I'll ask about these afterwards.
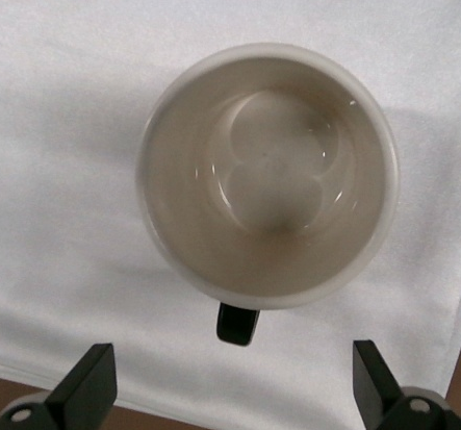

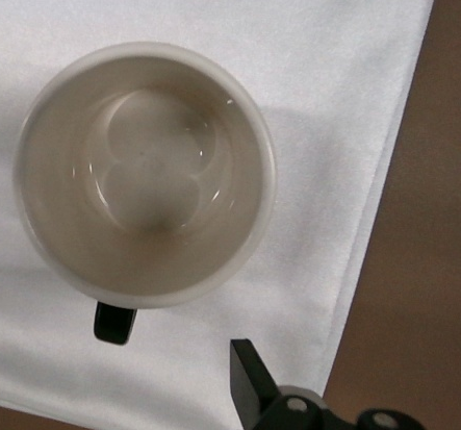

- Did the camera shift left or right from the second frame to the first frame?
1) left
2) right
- 1) left
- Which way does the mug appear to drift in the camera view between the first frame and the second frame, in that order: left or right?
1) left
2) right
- 1) left
